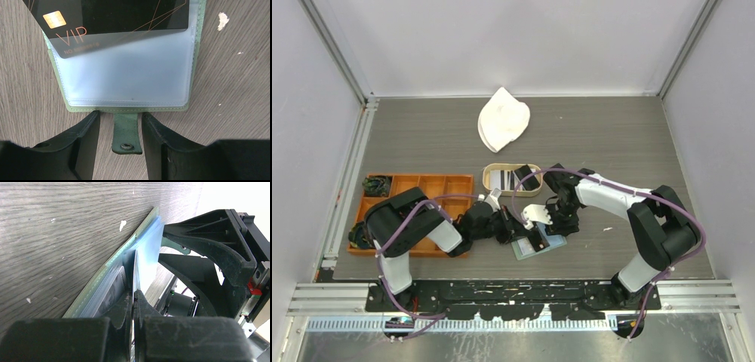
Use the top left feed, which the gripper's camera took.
[request] The gripper must shift which way to line up with the card holder located at (166, 110), left or right? Tell me briefly.
[reply] To center on the card holder located at (166, 110), the arm must translate right.
[request] If I'm looking through this camera, how far away is the black card located at (115, 15)? Tell me briefly.
[reply] The black card located at (115, 15) appears at a camera distance of 3.8 in.
